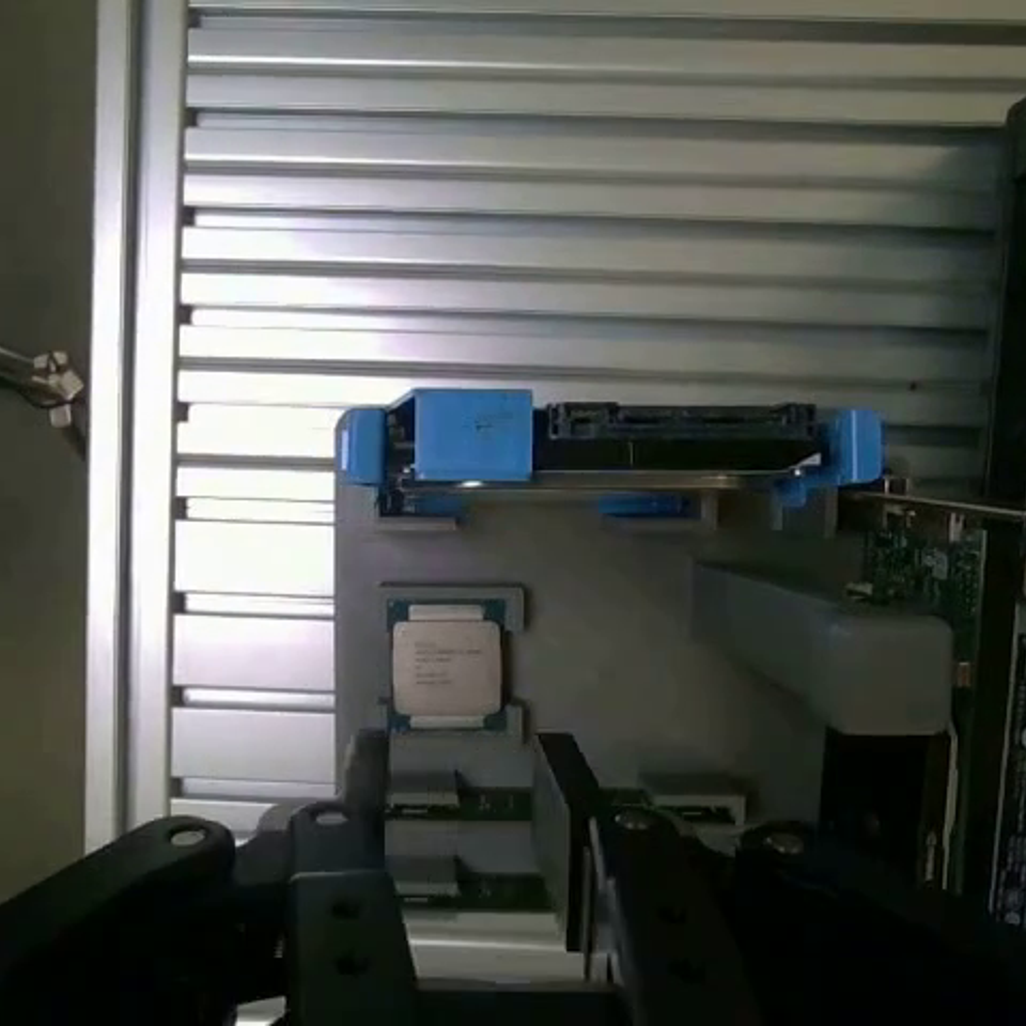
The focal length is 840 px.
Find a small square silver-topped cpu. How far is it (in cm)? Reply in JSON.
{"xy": [447, 661], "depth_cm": 32.8}
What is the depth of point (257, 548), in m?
0.350
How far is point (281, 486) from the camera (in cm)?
35.0
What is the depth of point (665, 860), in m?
0.099
